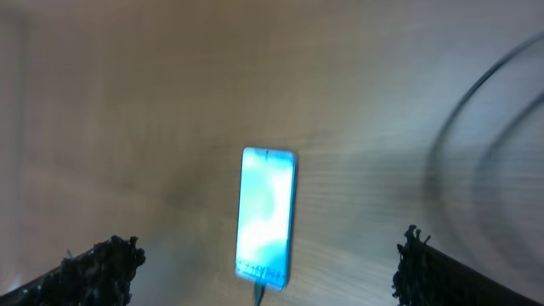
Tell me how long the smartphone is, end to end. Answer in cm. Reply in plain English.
Somewhere around 17.1 cm.

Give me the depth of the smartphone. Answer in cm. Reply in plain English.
Somewhere near 34.5 cm.

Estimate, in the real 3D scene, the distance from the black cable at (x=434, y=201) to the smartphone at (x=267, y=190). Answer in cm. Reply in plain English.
I get 18.1 cm.

